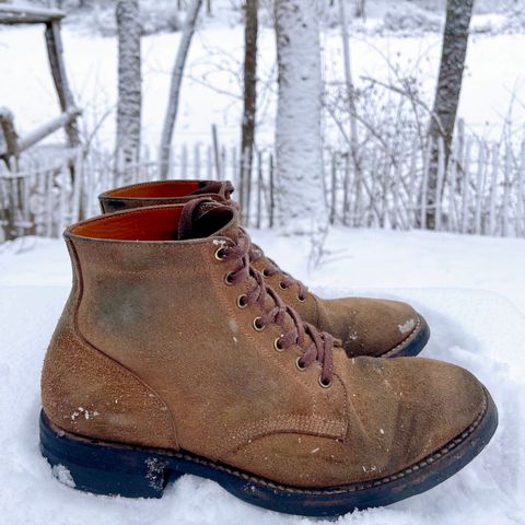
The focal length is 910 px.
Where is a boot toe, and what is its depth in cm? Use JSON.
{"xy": [417, 407], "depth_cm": 60.9}
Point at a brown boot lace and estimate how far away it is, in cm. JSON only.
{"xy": [278, 312], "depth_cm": 61.7}
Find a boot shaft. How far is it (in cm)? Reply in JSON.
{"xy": [174, 343], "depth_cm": 58.4}
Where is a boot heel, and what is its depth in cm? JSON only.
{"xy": [103, 465], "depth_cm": 59.4}
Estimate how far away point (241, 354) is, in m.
0.588
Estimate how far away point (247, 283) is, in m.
0.607
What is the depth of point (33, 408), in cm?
67.0
